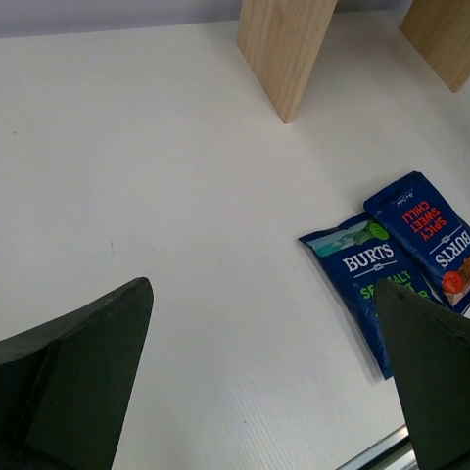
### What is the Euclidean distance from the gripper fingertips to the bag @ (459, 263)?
Looks like 44.7 cm.

